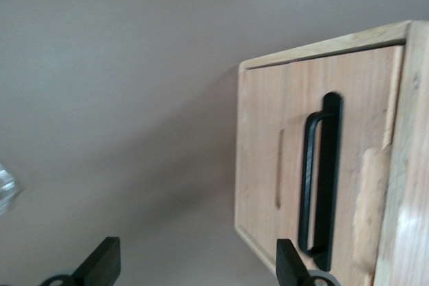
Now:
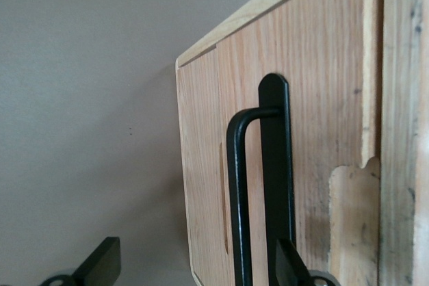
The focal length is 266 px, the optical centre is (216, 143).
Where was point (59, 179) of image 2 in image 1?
[151, 146]
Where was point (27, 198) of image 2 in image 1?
[130, 157]
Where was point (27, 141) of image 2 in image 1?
[134, 116]
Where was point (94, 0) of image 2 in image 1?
[187, 15]
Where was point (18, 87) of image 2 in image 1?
[132, 77]
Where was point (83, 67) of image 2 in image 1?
[175, 64]
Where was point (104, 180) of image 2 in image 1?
[180, 149]
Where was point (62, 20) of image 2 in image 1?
[165, 30]
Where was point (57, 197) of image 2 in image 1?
[148, 158]
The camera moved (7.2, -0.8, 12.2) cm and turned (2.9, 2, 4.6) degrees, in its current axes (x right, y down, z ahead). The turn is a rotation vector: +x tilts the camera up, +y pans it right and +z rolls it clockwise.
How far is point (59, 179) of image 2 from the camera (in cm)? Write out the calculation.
Match in image 1: (151, 146)
Lens distortion: small
Corrected for the turn = (151, 146) rotated by (-2.9, -2, -4.6) degrees = (142, 165)
Parallax in x = 142 - 59 = 83 px
Pixels from centre = 142 - 216 = -74 px
Depth = (focal length * move right - pixels from centre * move ahead) / parallax = (266 * 7.2 - (-74) * 12.2) / 83 = (1915.2 - (-902.8)) / 83 = 2818 / 83 = 34.0 cm
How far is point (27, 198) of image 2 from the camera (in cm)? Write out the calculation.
Match in image 1: (130, 157)
Lens distortion: small
Corrected for the turn = (130, 157) rotated by (-2.9, -2, -4.6) degrees = (121, 178)
Parallax in x = 121 - 27 = 94 px
Pixels from centre = 121 - 216 = -95 px
Depth = (focal length * move right - pixels from centre * move ahead) / parallax = (266 * 7.2 - (-95) * 12.2) / 94 = (1915.2 - (-1159)) / 94 = 3074.2 / 94 = 32.7 cm
